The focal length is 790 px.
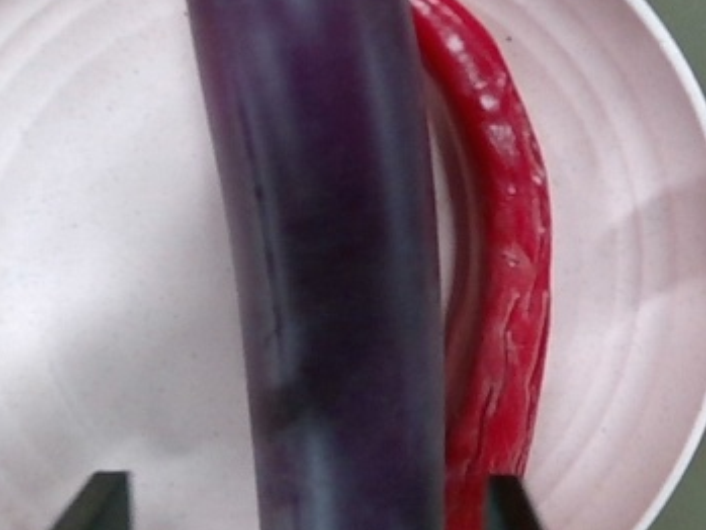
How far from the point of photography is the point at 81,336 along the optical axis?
179 millimetres

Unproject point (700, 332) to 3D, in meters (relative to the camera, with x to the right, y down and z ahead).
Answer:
(0.082, 0.016, 0.186)

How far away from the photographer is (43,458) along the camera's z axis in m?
0.18

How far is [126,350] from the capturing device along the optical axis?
182 millimetres

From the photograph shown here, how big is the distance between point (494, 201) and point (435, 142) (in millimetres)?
19

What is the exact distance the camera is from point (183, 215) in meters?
0.17

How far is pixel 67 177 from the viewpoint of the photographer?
6.62 inches

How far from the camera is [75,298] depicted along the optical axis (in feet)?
0.58

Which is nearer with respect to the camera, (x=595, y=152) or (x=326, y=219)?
(x=326, y=219)

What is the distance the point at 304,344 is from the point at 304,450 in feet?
0.07

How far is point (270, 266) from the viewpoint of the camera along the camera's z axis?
0.432 feet

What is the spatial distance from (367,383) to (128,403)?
76 millimetres

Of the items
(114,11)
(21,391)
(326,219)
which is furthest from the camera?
(21,391)

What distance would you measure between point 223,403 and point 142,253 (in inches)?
1.63

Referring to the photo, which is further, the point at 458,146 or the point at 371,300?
the point at 458,146

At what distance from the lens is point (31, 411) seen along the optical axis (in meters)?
0.18

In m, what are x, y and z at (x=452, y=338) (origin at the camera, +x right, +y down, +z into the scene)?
(0.023, 0.017, 0.182)

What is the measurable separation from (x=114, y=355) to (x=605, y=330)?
4.65 inches

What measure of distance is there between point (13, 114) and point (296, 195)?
0.07 meters

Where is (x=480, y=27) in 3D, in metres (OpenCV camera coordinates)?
(0.027, -0.050, 0.162)

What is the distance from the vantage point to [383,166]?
12.5cm

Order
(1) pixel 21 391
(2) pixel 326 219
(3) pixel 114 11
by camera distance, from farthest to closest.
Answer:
(1) pixel 21 391, (3) pixel 114 11, (2) pixel 326 219

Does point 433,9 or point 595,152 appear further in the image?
point 595,152
